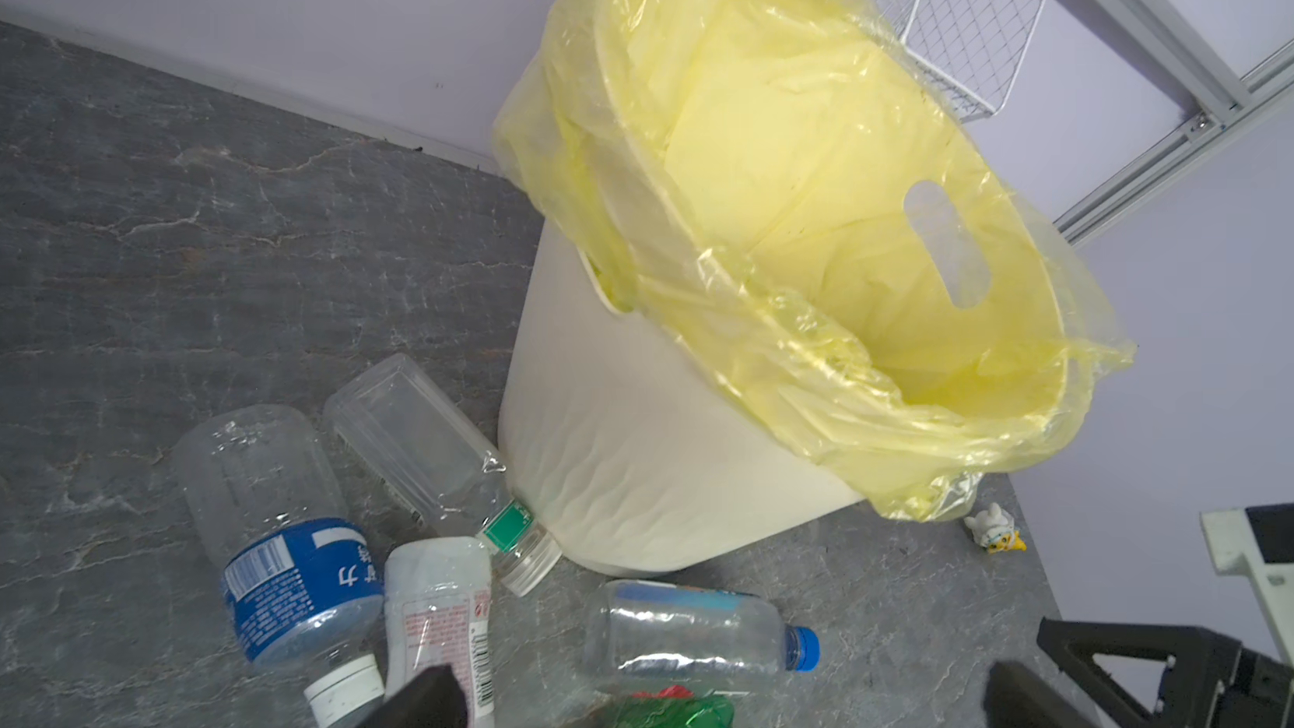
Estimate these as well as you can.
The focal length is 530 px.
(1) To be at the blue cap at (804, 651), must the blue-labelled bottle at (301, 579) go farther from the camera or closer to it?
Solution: farther
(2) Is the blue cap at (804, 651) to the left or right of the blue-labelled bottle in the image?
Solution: right
